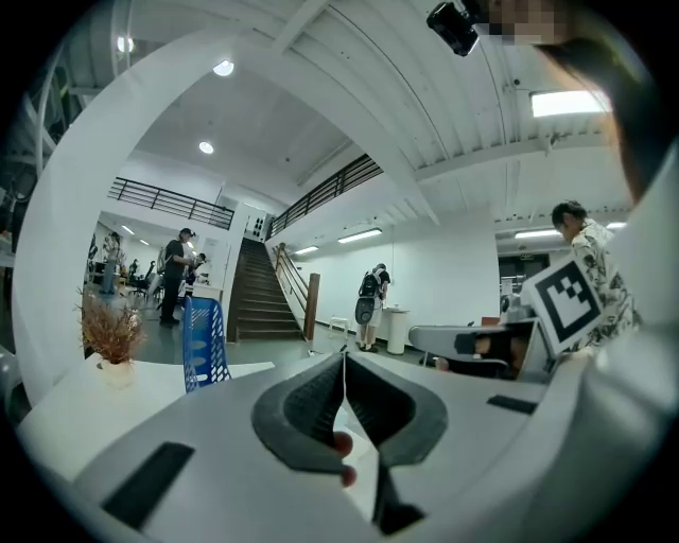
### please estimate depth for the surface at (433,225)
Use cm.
278

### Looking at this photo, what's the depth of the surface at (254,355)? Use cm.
172

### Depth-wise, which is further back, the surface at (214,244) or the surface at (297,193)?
surface at (297,193)

